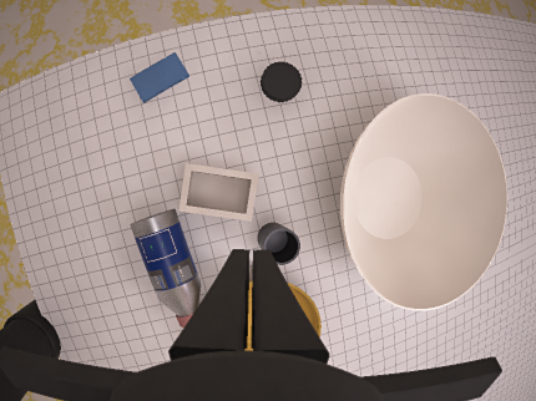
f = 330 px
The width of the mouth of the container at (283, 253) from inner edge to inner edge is 34 millimeters.
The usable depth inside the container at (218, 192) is 31 millimeters.
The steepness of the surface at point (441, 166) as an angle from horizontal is 57 deg.
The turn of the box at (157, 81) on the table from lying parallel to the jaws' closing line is 31 deg.
